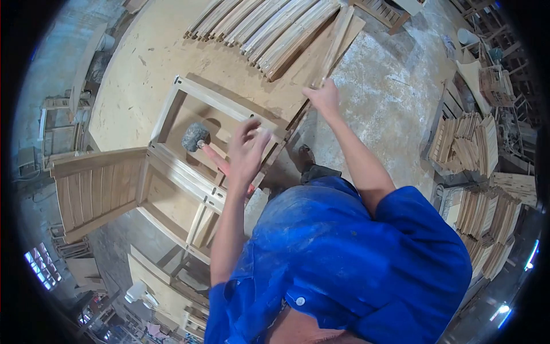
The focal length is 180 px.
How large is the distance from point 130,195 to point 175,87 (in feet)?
1.569

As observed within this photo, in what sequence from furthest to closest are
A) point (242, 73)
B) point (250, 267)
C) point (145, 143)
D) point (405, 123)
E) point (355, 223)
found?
point (405, 123), point (145, 143), point (242, 73), point (250, 267), point (355, 223)

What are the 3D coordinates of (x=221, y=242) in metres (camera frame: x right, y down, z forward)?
(-0.132, 0.170, 0.359)

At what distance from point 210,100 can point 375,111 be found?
128.4 cm

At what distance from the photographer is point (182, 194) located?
61.3cm

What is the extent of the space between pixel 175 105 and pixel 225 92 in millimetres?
204

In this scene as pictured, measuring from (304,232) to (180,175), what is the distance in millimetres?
479

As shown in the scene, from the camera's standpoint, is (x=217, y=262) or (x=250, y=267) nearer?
(x=250, y=267)

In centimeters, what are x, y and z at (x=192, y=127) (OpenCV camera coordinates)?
(-27.3, -12.5, 49.3)

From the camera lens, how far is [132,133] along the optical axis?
576 mm

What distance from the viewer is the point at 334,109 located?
0.414 meters

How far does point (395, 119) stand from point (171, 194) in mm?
1646

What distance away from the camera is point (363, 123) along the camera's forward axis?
128.0 cm

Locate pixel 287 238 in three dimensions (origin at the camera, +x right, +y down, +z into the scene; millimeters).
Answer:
(13, 127, 296)

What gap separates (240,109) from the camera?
49.3 centimetres

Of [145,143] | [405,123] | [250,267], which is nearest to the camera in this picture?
[250,267]

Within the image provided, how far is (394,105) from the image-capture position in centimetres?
121.0

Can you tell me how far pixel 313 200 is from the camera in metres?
0.357

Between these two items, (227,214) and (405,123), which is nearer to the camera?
(227,214)

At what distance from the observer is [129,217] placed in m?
1.557

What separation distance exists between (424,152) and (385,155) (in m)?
0.448

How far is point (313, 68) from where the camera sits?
1.590 feet

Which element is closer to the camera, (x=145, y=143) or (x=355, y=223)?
(x=355, y=223)
